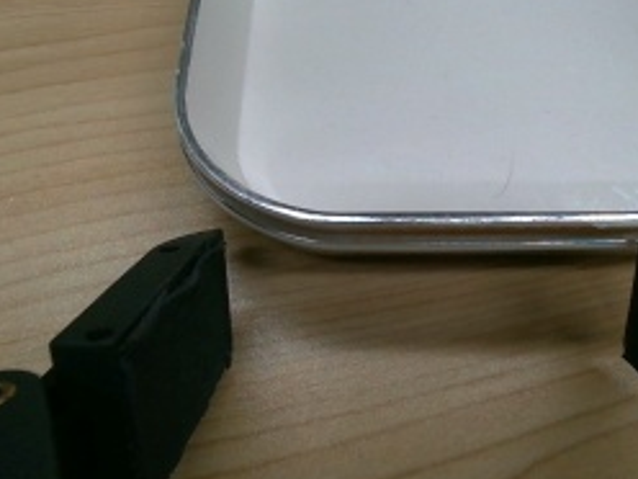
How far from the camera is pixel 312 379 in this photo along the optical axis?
0.337 ft

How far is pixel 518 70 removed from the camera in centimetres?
13.2

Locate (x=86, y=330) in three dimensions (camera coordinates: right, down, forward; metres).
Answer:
(-0.026, 0.010, 0.065)

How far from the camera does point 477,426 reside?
0.10 meters

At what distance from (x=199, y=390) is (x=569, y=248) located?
67mm

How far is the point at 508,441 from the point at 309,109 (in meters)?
0.08

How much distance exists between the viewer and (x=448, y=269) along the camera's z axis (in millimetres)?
113

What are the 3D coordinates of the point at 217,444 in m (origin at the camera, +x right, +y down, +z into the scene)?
(-0.017, 0.035, 0.097)

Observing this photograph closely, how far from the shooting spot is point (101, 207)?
0.400 ft

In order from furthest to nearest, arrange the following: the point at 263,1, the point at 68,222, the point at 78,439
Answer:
1. the point at 263,1
2. the point at 68,222
3. the point at 78,439

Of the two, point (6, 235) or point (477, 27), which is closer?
point (6, 235)

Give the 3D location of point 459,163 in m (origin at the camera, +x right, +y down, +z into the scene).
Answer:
(0.030, -0.016, 0.118)

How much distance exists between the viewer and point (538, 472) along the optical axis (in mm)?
93

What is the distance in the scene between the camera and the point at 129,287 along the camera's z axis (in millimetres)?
75

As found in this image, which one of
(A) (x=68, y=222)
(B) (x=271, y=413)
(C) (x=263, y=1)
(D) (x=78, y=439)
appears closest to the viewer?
(D) (x=78, y=439)

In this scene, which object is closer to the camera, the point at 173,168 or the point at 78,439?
the point at 78,439

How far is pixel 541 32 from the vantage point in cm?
13.8

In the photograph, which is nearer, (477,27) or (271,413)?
(271,413)

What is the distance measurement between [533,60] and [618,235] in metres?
0.07

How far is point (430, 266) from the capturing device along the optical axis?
113 millimetres

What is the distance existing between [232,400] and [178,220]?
4.0cm

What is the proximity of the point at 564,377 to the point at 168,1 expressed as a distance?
0.14m
